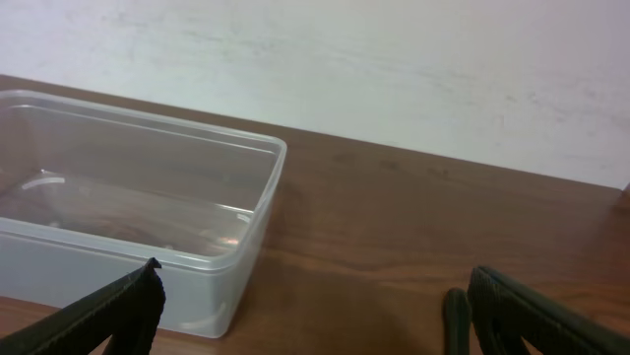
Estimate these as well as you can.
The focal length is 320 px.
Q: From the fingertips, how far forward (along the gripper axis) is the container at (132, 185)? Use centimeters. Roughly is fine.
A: 27
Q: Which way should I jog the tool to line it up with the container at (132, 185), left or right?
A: left
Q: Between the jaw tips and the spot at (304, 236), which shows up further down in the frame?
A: the jaw tips
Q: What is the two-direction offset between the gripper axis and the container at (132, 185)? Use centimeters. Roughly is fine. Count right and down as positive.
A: -22, 10
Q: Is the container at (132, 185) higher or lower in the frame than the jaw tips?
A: higher
